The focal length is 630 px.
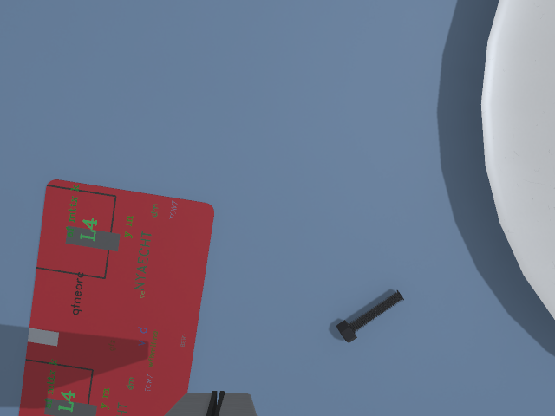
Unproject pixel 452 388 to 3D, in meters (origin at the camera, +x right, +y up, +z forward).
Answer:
(0.057, -0.059, 0.208)

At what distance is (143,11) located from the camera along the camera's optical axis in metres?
0.193

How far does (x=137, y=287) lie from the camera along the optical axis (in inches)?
7.92

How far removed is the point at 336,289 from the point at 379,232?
0.023 meters

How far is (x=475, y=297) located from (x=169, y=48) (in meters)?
0.126

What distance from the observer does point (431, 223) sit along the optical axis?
20.2cm

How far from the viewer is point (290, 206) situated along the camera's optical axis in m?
0.200

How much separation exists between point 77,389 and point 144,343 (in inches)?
1.07

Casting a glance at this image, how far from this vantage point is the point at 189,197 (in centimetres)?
19.9

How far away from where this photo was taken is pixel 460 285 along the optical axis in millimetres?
204

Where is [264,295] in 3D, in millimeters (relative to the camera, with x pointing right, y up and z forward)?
(-4, -29, 203)

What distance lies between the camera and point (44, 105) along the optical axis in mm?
195

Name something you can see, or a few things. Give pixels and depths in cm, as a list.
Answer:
- bolt [367, 317]: 20.0 cm
- card [114, 302]: 20.2 cm

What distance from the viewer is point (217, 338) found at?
0.205 metres
